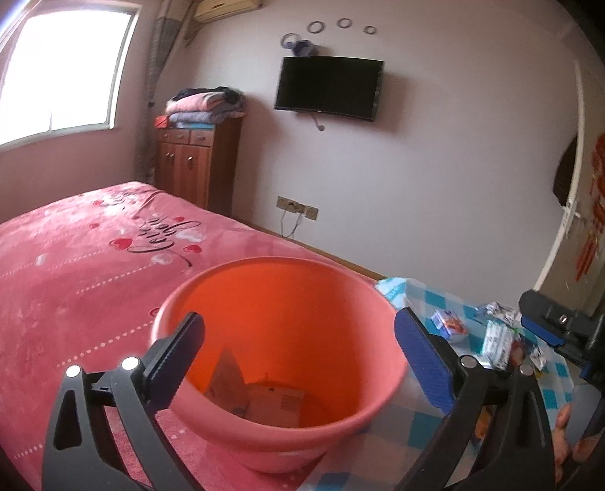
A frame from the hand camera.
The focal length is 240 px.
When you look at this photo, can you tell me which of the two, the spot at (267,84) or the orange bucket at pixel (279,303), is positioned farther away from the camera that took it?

The spot at (267,84)

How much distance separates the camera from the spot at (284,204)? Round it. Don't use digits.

One hundred eighty-one centimetres

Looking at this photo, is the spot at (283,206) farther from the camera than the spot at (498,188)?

Yep

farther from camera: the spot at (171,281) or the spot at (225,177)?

The spot at (225,177)

